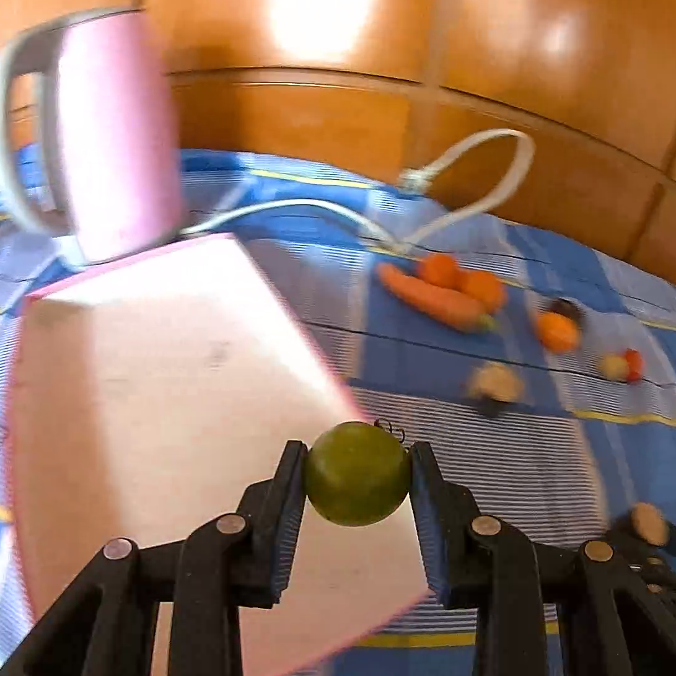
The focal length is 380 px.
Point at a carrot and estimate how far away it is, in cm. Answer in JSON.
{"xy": [450, 307], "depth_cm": 29.0}
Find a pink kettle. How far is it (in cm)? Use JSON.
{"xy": [103, 92], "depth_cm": 19.1}
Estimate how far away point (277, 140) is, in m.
0.420
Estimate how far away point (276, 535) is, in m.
0.076
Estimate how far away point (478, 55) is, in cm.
32.8
